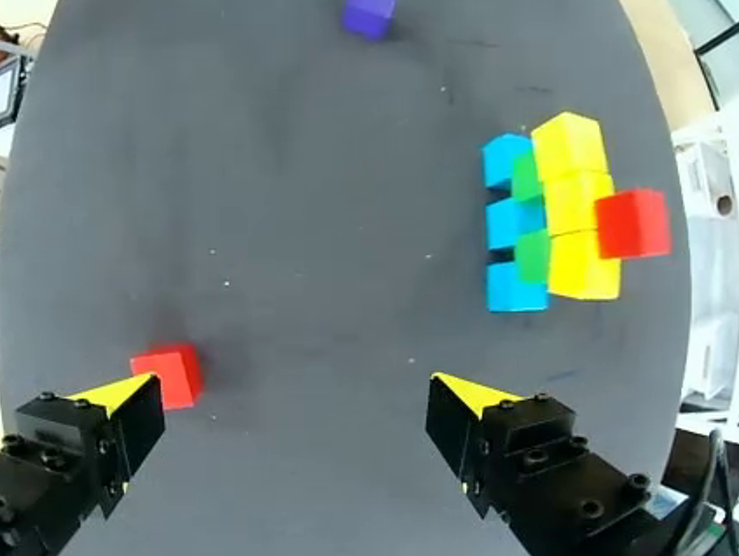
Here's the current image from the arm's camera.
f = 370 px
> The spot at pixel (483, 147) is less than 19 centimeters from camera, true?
No
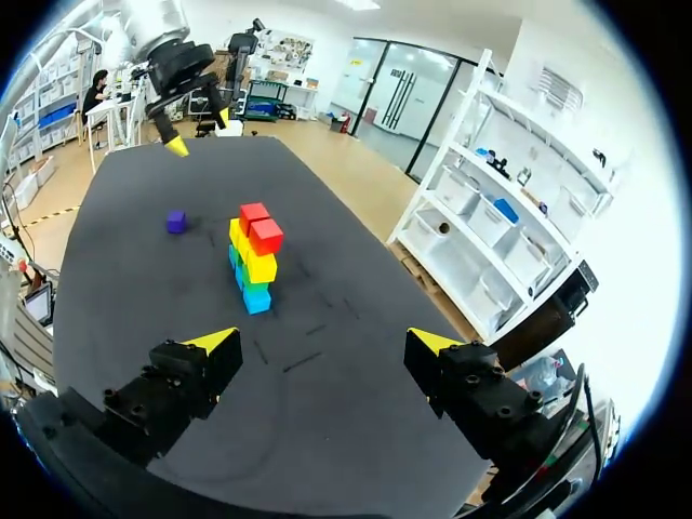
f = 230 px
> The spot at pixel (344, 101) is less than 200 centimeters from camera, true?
No
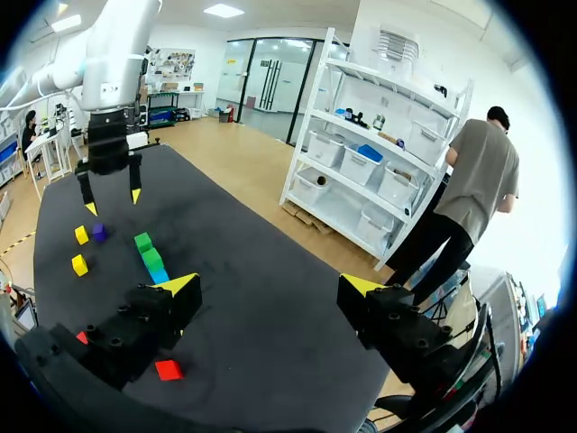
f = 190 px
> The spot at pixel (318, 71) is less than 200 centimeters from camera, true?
Yes
